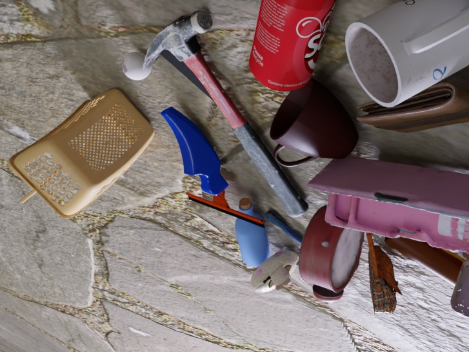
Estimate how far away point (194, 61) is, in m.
0.804
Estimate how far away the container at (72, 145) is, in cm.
92.8
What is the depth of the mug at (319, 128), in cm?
71.5
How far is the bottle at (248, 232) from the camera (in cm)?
94.9
